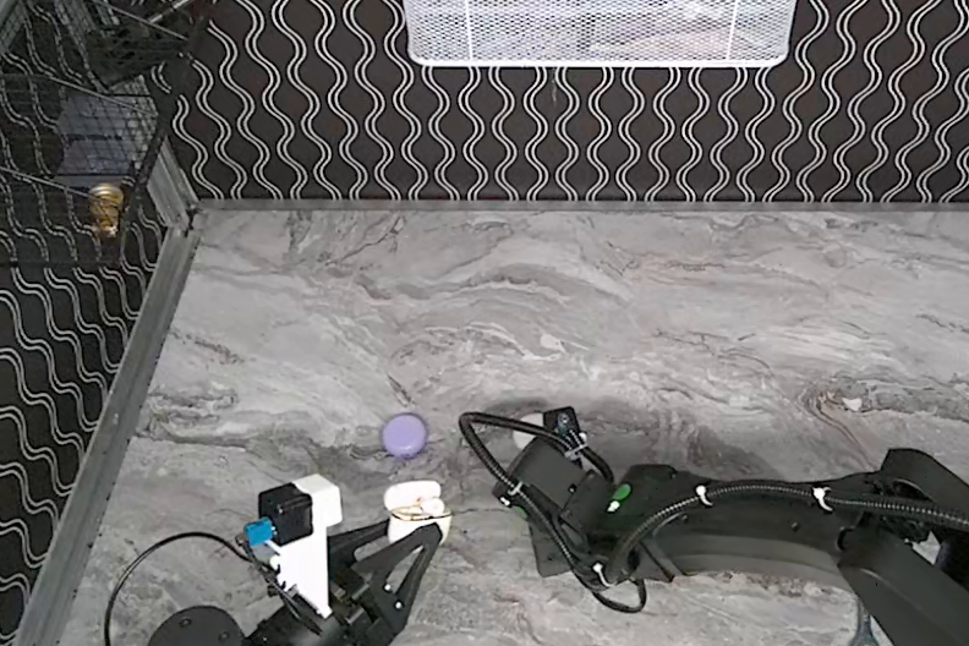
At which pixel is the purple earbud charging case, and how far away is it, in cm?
(405, 436), 100.4 cm
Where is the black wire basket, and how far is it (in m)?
(42, 140), 0.958 m
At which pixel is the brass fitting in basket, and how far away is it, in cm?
(105, 198), 83.1 cm
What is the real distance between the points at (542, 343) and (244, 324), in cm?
36.6
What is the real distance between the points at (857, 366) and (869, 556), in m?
0.594
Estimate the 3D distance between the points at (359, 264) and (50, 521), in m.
0.447
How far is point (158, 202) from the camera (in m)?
1.229
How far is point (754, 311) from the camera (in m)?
1.134
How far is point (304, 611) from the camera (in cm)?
63.9
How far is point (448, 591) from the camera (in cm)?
90.5
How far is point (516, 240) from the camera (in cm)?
119.6
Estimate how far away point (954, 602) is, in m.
0.507
